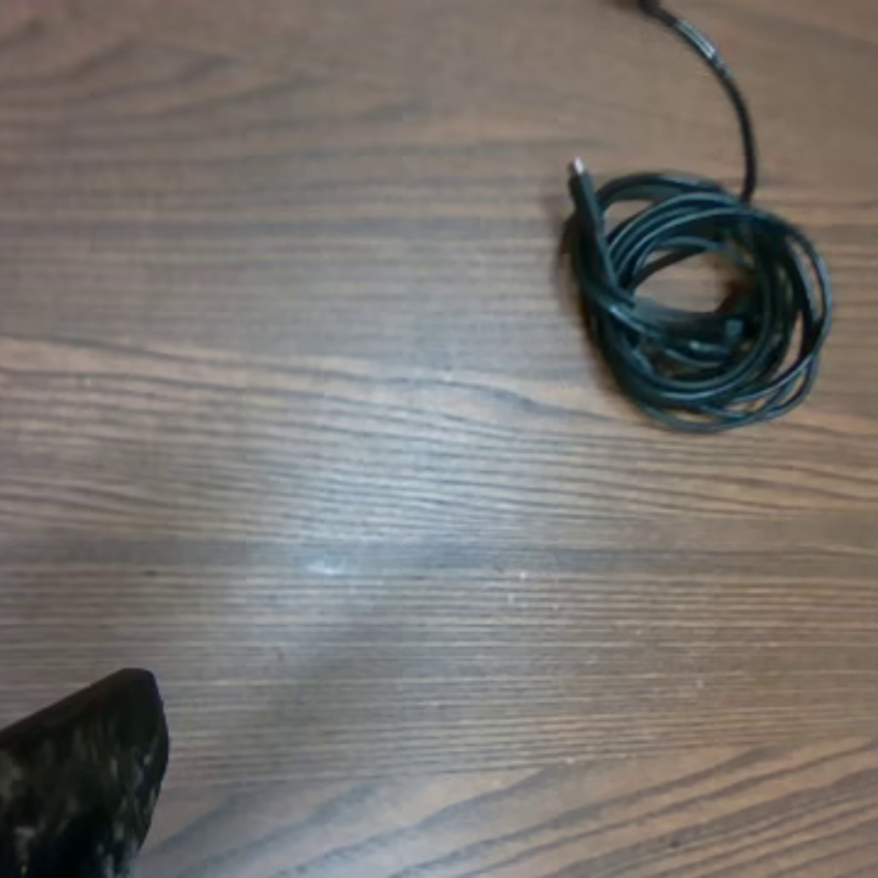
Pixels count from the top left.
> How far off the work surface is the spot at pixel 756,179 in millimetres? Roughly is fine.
0 mm
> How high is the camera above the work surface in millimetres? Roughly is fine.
322 mm
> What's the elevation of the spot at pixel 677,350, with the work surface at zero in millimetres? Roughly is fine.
19 mm
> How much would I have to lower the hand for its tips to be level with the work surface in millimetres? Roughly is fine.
229 mm
